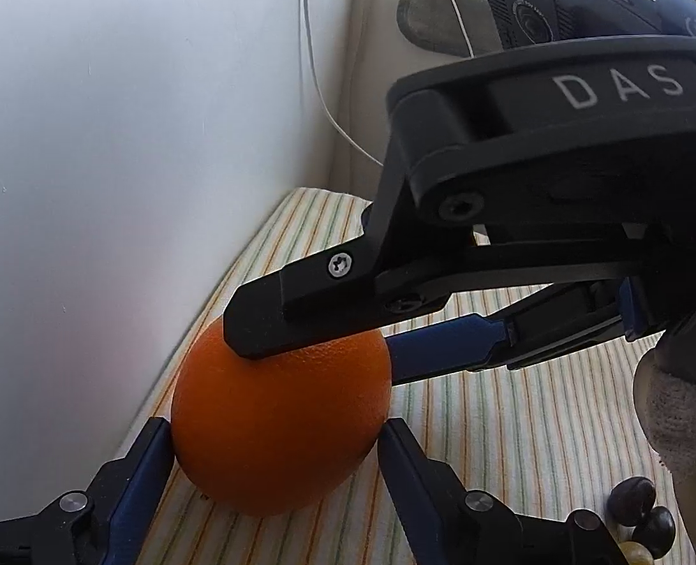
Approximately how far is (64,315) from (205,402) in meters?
0.05

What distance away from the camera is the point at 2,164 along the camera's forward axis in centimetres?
5.4

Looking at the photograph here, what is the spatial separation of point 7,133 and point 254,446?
95mm

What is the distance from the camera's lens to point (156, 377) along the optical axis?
5.82 inches

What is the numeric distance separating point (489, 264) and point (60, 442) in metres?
0.13

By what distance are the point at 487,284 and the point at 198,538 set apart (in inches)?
4.40

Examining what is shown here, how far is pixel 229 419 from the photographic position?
9.1cm

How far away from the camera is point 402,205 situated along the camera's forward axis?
6.3 cm

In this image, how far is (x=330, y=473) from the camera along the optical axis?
99 mm

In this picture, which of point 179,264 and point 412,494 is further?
point 179,264

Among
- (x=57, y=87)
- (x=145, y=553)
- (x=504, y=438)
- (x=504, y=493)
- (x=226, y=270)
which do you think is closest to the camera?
(x=57, y=87)

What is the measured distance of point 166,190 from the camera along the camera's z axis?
4.94 inches

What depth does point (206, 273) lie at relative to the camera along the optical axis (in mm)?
177

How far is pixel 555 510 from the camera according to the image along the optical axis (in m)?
0.13

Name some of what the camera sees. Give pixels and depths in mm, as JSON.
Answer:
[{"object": "orange", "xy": [279, 428], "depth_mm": 91}]

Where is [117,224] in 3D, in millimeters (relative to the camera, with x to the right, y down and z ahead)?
(-68, -19, 102)

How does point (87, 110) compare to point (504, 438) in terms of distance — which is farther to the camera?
point (504, 438)

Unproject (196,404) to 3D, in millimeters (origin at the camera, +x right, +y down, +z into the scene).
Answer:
(-40, 32, 95)
